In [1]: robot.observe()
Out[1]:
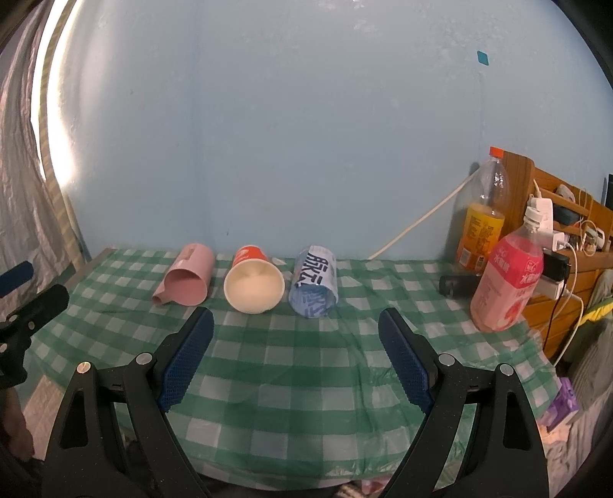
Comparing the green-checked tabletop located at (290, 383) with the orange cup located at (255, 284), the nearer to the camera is the green-checked tabletop.
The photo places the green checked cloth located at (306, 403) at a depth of 21.4cm.
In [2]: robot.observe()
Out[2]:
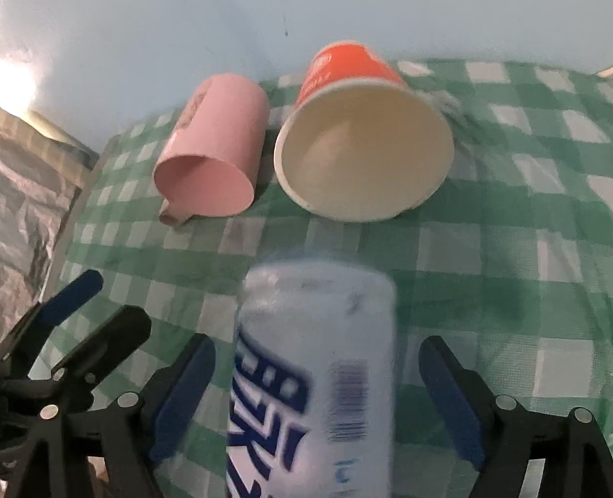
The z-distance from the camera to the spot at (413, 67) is 21.2cm.
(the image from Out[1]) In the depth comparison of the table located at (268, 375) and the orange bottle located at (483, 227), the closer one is the table.
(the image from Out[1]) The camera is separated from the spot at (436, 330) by 29.1cm.
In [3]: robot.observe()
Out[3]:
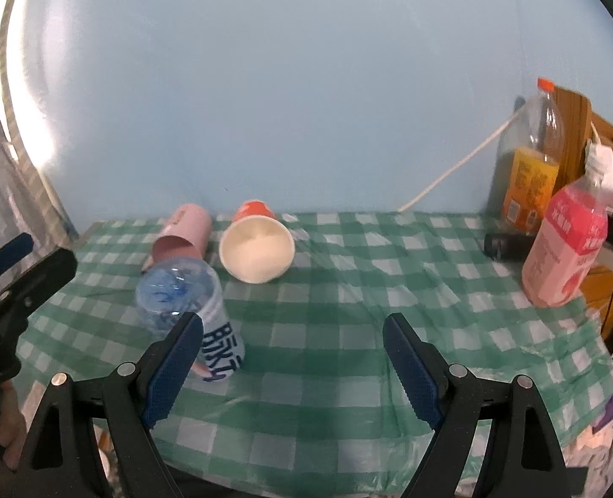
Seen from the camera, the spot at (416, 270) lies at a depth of 30.9cm.
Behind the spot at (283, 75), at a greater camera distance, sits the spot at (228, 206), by 14.2cm.
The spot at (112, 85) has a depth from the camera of 30.4cm.
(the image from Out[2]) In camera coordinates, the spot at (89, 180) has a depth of 41.4cm.
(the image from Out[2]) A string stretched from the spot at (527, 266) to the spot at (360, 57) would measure 14.6cm.
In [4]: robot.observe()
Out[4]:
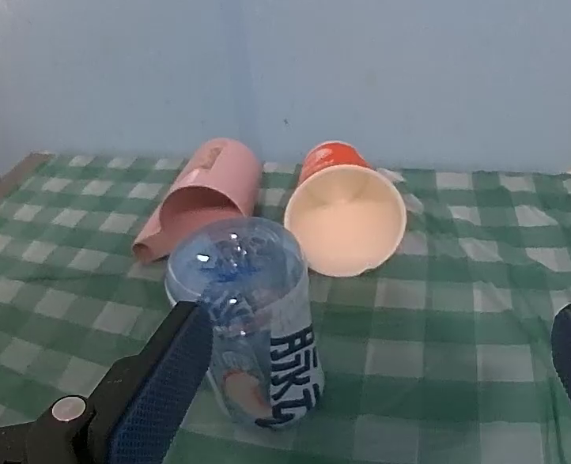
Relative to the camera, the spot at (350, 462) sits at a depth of 24.0cm.
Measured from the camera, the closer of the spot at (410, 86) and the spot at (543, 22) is the spot at (543, 22).
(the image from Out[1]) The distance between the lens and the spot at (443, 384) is 5.5cm.
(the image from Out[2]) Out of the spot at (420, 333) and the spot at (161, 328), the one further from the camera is the spot at (161, 328).
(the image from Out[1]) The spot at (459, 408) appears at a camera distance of 4.4cm.
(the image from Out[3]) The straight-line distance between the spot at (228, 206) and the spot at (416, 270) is 33.2cm.
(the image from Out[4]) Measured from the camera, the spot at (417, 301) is 33.0cm away.
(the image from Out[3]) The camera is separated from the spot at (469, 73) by 26.2cm.
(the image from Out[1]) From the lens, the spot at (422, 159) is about 36.9cm away.
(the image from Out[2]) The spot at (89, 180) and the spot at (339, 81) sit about 49.8cm from each other.
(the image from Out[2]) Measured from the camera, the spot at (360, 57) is 14.3cm away.
